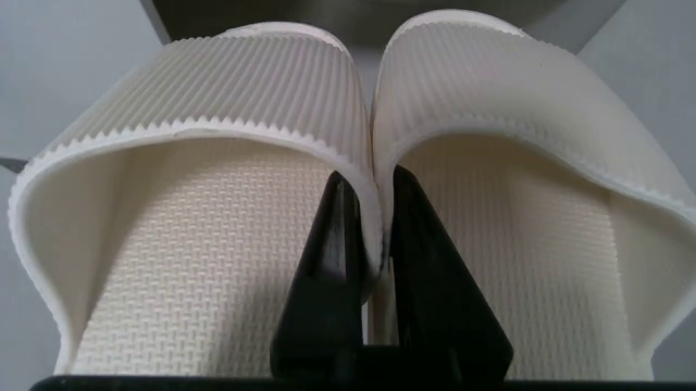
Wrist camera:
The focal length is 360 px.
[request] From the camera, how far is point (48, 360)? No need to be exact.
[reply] I'd say 35 cm.
